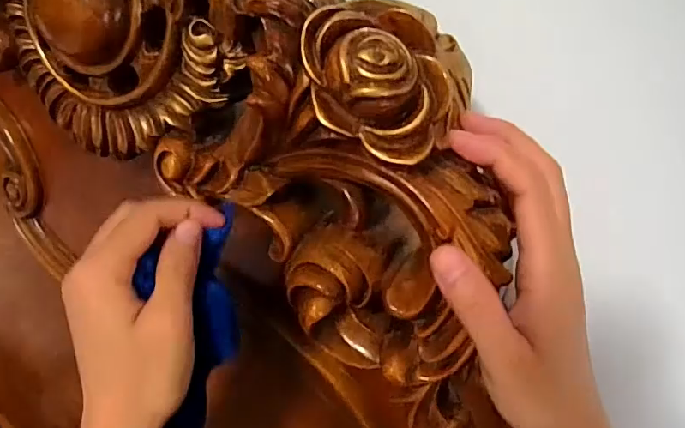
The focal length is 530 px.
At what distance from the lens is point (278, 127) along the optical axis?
0.27 m

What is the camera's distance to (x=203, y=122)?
0.33 meters

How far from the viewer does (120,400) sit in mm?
213

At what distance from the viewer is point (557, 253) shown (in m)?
0.22

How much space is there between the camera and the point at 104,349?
216 millimetres

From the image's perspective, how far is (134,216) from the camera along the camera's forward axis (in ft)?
0.78

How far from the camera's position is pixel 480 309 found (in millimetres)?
220

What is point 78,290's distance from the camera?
22.1cm

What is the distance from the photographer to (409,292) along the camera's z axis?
0.27 meters
